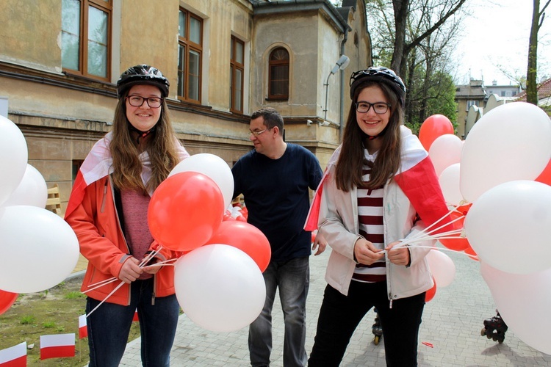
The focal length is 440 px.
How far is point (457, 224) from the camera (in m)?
2.42
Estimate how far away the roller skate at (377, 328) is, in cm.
399.3
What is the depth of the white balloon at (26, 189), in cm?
198.9
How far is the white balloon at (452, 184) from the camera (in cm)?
297.9
